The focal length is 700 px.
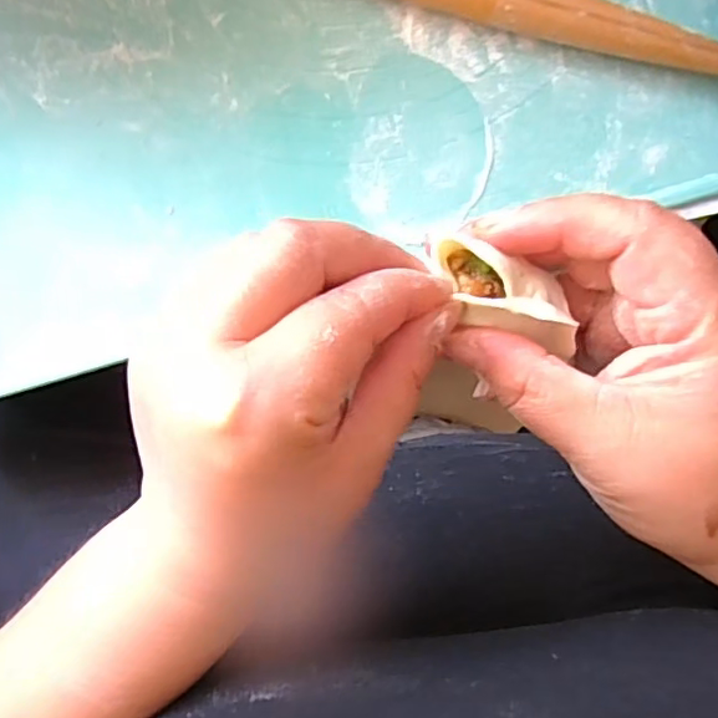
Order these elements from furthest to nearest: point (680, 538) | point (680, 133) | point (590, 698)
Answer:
point (680, 133)
point (680, 538)
point (590, 698)

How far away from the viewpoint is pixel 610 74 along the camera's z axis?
1.297 feet

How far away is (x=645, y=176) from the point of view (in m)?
0.39

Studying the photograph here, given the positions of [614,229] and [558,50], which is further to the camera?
[558,50]

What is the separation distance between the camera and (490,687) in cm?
18.5

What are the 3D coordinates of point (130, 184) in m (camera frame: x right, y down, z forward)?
(-0.130, -0.098, 0.397)

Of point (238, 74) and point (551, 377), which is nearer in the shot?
point (551, 377)

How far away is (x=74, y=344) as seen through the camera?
0.39 metres

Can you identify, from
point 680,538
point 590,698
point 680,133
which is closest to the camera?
point 590,698

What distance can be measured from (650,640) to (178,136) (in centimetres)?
34.2

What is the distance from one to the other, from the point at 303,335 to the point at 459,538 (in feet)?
0.51

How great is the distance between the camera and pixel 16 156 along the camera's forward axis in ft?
1.32

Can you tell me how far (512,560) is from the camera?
281 mm

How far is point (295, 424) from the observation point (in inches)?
6.43

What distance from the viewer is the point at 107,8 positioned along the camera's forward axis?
40.9 centimetres

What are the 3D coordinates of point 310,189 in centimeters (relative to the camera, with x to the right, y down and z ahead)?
(-2.8, -9.2, 39.3)

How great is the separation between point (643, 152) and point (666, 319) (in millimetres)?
239

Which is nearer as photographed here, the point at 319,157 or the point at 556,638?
the point at 556,638

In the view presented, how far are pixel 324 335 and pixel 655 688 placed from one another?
124mm

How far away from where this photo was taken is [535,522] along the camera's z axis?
0.961ft

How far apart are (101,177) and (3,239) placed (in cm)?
6.8

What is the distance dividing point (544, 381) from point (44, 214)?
0.32 m

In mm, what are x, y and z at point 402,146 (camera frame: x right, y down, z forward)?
(23, -115, 395)
